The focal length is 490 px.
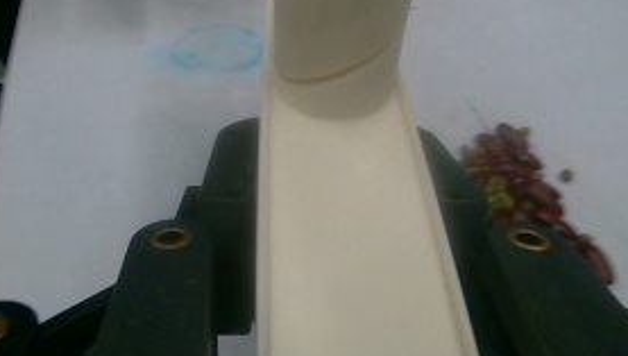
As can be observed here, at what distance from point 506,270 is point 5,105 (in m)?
0.226

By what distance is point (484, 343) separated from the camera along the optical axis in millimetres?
71

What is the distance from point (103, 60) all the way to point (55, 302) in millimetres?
133

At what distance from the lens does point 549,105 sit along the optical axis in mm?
230

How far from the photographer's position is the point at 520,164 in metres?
0.202

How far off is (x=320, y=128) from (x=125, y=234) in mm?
108

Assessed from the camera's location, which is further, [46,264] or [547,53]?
[547,53]

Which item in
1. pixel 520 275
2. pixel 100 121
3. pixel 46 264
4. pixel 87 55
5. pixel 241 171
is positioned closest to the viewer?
pixel 520 275

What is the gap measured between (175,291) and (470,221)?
49 millimetres

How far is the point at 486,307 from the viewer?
0.239 ft

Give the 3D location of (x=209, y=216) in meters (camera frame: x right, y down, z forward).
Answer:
(-0.017, 0.006, 0.081)

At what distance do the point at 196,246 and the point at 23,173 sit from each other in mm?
153

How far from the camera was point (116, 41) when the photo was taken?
249mm

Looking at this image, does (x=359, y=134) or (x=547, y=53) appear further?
(x=547, y=53)

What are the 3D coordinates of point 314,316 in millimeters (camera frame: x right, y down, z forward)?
(0, 19, 71)

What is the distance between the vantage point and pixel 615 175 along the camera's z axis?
20.3cm

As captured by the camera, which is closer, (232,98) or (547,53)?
(232,98)

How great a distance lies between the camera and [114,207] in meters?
0.180

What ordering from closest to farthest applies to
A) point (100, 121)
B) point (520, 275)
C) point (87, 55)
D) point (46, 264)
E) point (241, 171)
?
point (520, 275)
point (241, 171)
point (46, 264)
point (100, 121)
point (87, 55)

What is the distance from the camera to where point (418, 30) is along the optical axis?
0.267m

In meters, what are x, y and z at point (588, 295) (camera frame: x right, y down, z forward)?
(0.034, 0.015, 0.064)

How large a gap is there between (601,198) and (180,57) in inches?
7.70

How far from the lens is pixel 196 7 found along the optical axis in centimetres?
27.5
